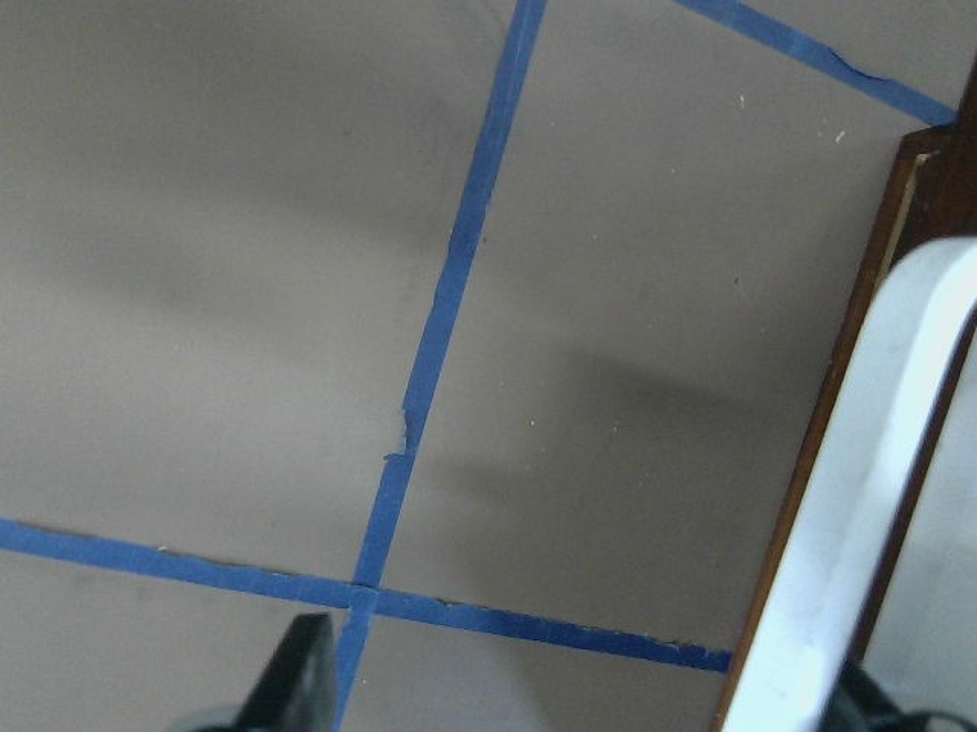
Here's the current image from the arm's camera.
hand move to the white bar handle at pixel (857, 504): Right 6.5 cm, up 3.1 cm, back 0.8 cm.
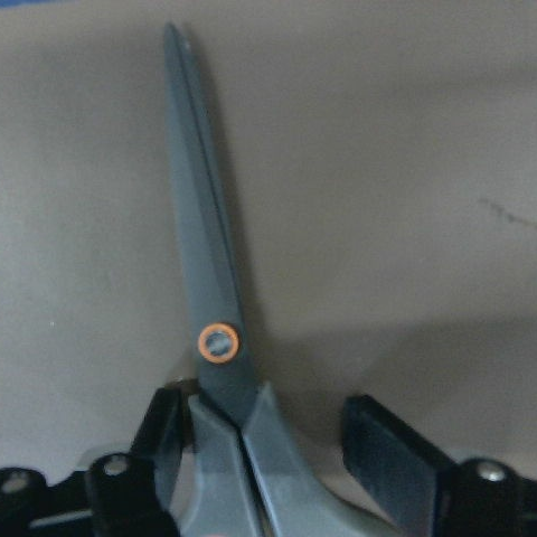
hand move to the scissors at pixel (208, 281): Left 1.6 cm, up 5.7 cm, back 1.9 cm.
